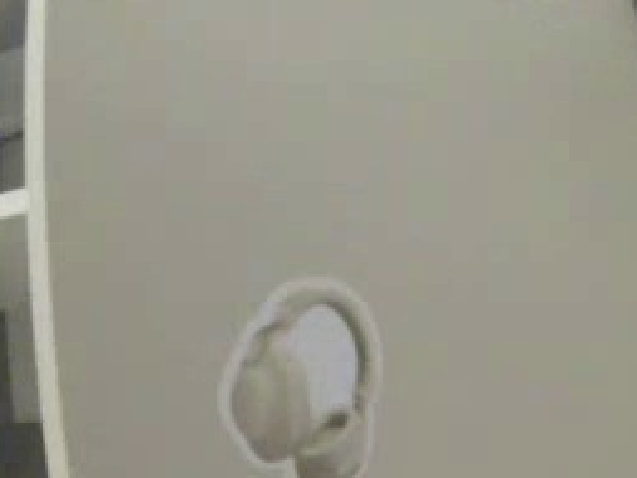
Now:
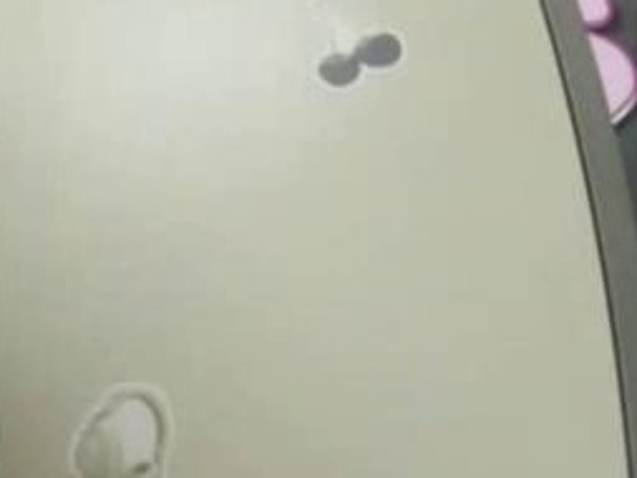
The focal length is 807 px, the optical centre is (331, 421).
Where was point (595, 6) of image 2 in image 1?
out of view
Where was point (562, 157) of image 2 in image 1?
out of view
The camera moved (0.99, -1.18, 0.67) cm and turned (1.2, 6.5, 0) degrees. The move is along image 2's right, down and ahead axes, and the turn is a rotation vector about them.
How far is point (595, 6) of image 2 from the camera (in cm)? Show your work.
Match in image 1: out of view, so can't triangulate
Estimated depth ~ 74.7 cm
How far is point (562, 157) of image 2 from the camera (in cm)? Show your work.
Match in image 1: out of view, so can't triangulate
Estimated depth ~ 29.4 cm
